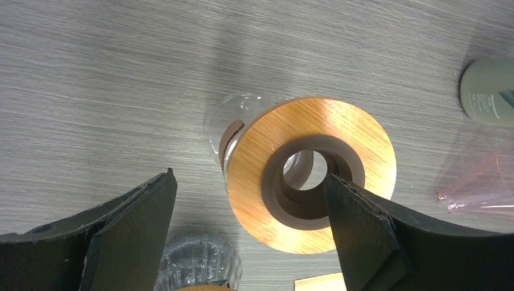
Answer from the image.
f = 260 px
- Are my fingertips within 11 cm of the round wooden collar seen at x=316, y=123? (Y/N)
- Y
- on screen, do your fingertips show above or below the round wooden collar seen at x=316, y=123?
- below
